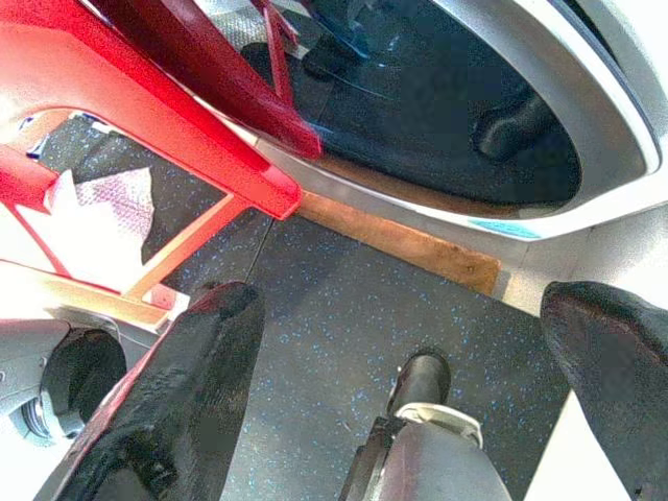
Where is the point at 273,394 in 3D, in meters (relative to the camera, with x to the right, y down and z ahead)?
(-0.092, 0.227, 0.645)

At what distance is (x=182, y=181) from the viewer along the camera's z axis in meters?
0.73

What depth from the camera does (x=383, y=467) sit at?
0.768ft

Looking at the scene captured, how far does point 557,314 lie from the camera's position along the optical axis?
9.4cm

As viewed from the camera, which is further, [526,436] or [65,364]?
[526,436]

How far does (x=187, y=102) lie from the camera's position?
1.371 feet

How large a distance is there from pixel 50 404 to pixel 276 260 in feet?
1.30

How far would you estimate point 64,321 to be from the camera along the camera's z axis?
13.89 inches

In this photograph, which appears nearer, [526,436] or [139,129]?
[139,129]

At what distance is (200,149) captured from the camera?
45.3cm

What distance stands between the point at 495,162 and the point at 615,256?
0.887 feet

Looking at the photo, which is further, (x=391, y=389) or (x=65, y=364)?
(x=391, y=389)

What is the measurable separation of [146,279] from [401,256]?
15.07 inches

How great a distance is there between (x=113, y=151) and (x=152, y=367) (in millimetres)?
812

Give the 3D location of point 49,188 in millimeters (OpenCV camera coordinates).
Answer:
(-532, -107, 787)

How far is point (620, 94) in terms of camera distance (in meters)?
0.17

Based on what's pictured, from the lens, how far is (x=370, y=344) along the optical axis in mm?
625
